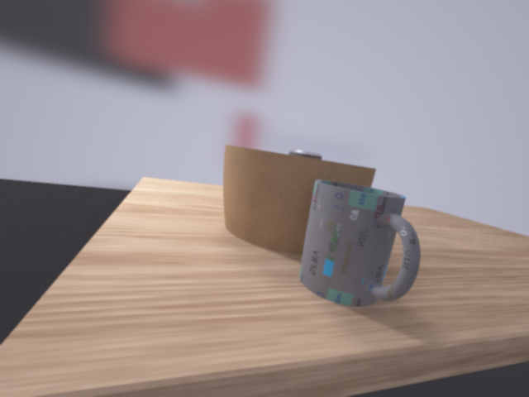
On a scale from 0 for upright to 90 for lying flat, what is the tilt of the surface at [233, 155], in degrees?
2
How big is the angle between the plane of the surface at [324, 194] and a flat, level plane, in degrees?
90
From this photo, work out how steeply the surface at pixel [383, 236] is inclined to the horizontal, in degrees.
89
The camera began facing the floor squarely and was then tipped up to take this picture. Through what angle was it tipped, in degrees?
80
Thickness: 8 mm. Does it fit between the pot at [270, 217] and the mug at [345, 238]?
Yes
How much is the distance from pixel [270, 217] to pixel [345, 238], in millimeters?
106
